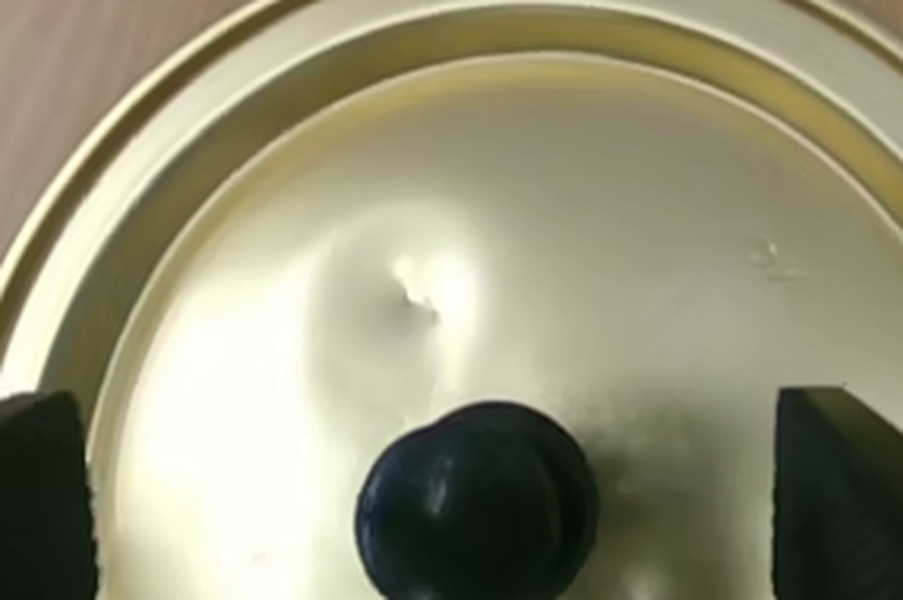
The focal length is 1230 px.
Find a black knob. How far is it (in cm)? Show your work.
Pixel: (475, 516)
Endpoints: (356, 545), (595, 485)
Apparent size = √((595 − 356)² + (545 − 485)²) = 246 px
Actual size ≈ 3.1 cm
Depth = focal length × actual size ÷ apparent size = 1230 × 3.1 ÷ 246 = 15.5 cm
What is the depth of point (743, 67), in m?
0.18
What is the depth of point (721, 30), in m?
0.18
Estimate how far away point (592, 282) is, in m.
0.18
